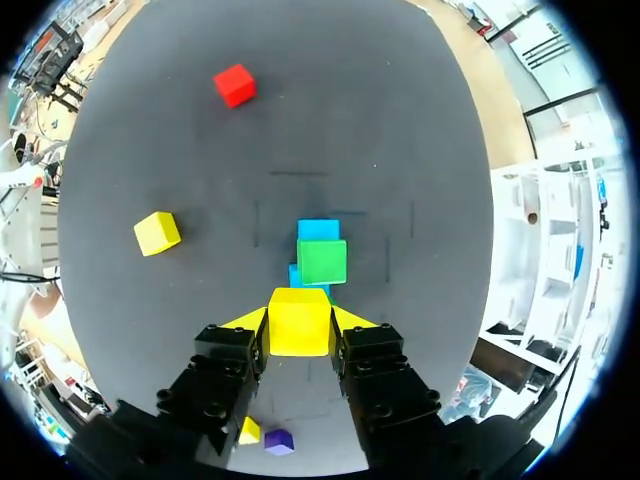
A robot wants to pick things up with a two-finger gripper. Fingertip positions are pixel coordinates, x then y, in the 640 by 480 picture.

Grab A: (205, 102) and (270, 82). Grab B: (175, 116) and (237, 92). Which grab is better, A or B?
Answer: A

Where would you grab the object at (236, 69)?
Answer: [[213, 104], [257, 78]]

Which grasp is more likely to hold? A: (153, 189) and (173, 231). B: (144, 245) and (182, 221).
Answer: B

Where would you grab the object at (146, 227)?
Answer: [[151, 201], [175, 268]]

